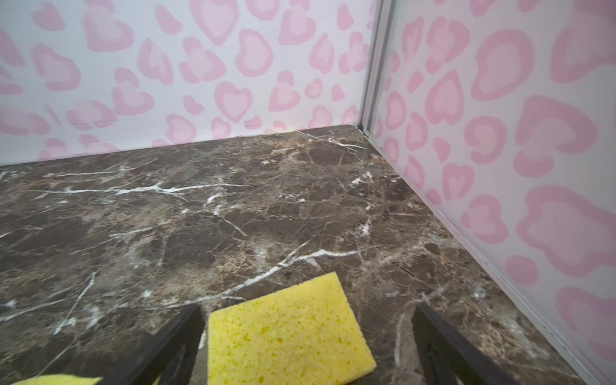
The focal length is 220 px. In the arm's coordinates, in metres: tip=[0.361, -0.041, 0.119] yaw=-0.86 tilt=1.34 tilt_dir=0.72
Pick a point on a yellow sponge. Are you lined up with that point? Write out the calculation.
Yellow sponge: at (285, 338)
Going straight down, the gripper lands at: (309, 380)
Error right in the image: about -0.020 m
Error up in the image: about 0.025 m
Image right, in the arm's axes = (cos(yaw), sin(yaw)) = (cos(-0.86), sin(-0.86)) = (0.652, -0.758)
Image up, in the arm's axes = (-sin(yaw), cos(yaw)) = (0.758, 0.652)
Move = error right * image right + error up * image up = -0.020 * (0.652, -0.758) + 0.025 * (0.758, 0.652) = (0.006, 0.031) m
Goal = tip + move = (0.361, -0.041) + (0.006, 0.031) = (0.367, -0.010) m
Length of the move = sqrt(0.006^2 + 0.031^2) = 0.032 m
Lined up (within 0.02 m)? 0.032 >= 0.02, so no
